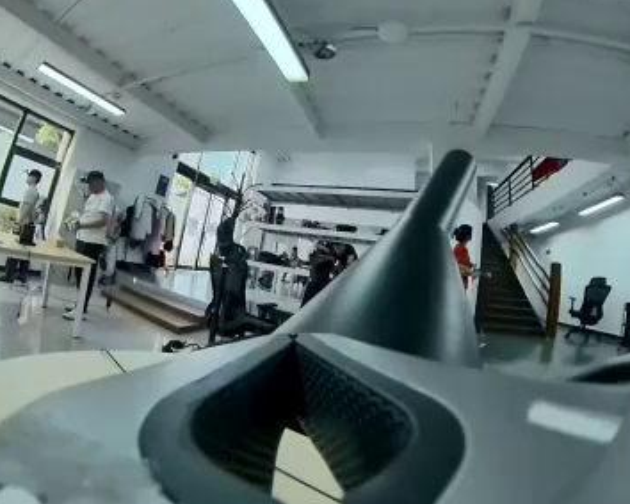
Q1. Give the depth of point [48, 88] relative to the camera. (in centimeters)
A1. 204.3 centimeters

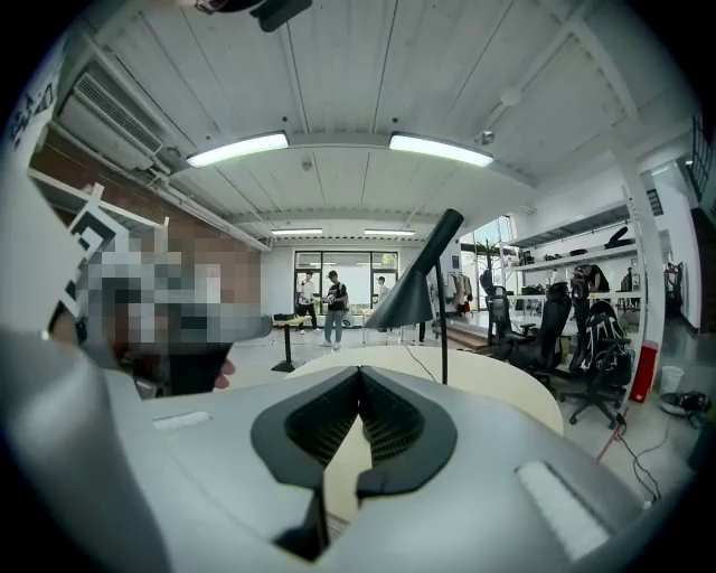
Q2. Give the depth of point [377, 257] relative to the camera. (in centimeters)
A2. 425.3 centimeters

